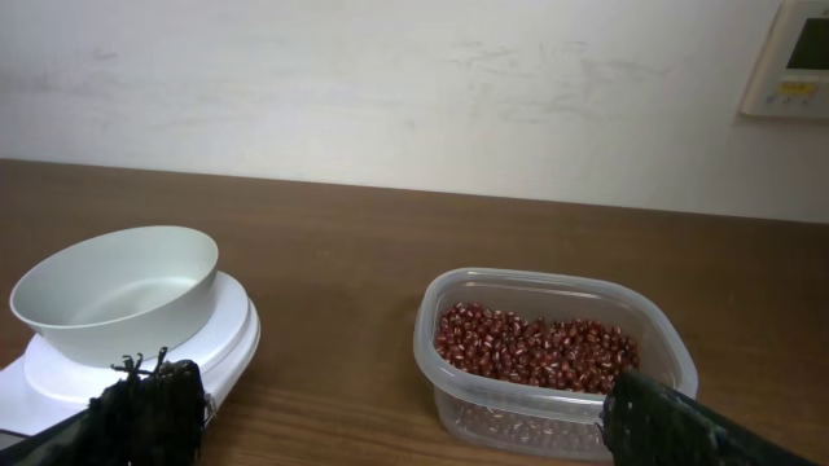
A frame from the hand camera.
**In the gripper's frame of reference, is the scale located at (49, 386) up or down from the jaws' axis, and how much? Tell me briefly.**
Shift 0.126 m down.

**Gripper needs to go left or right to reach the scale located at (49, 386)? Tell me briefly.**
Confirmed: left.

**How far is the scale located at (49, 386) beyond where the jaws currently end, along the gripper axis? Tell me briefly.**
Around 0.125 m to go.

